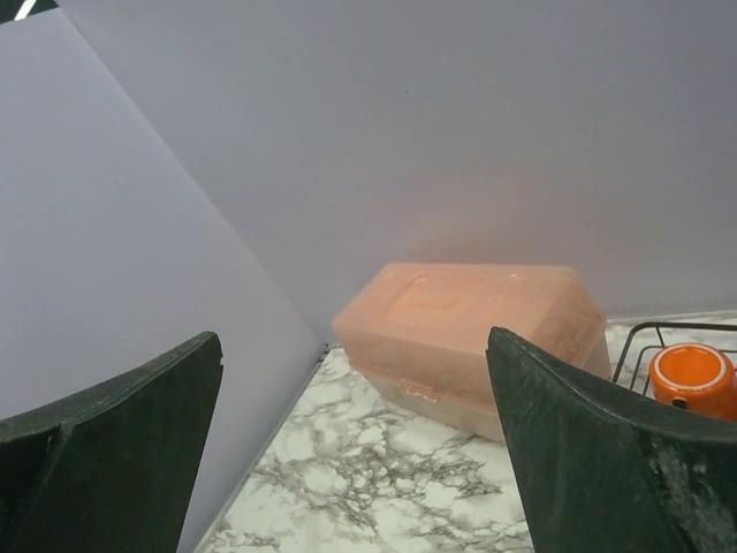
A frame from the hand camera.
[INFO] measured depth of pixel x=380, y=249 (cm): 93.9
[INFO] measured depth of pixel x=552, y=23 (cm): 55.8
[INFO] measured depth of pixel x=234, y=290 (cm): 107.3
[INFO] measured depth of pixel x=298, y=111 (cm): 80.4
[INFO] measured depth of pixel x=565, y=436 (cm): 8.8
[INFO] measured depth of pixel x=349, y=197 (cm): 88.3
